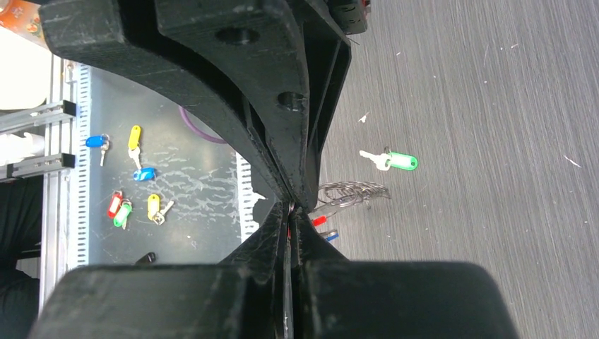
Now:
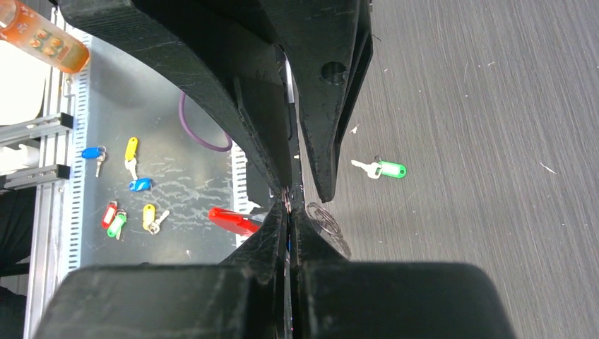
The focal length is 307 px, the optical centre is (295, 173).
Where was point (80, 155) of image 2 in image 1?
[85, 144]
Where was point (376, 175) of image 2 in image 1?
[386, 167]
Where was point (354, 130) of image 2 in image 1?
[363, 119]
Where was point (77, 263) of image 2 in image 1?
[85, 251]
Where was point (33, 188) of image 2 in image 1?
[40, 176]
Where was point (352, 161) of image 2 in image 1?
[360, 152]
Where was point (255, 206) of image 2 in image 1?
[260, 198]
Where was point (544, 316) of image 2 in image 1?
[560, 317]
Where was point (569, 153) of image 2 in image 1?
[598, 145]
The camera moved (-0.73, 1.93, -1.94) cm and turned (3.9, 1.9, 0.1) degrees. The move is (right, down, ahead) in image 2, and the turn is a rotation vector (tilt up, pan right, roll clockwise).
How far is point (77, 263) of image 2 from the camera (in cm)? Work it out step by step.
In image 1: (85, 251)
Lens distortion: small
Without the rotation = (85, 251) rotated by (-3.9, -1.9, -0.1) degrees = (65, 276)
Parallax in y = 276 - 263 = 13 px
Pixels from centre = 276 - 173 = 103 px
Depth = (focal length · move down - pixels from centre · move ahead) / parallax = (307 · 1.93 - 103 · (-1.94)) / 13 = (592.51 - (-199.82)) / 13 = 792.33 / 13 = 60.9 cm
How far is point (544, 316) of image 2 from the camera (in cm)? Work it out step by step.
In image 1: (560, 317)
Lens distortion: small
Without the rotation = (560, 317) rotated by (-3.9, -1.9, -0.1) degrees = (552, 338)
Parallax in y = 338 - 316 = 22 px
Pixels from centre = 338 - 173 = 165 px
Depth = (focal length · move down - pixels from centre · move ahead) / parallax = (307 · 1.93 - 165 · (-1.94)) / 22 = (592.51 - (-320.1)) / 22 = 912.61 / 22 = 41.5 cm
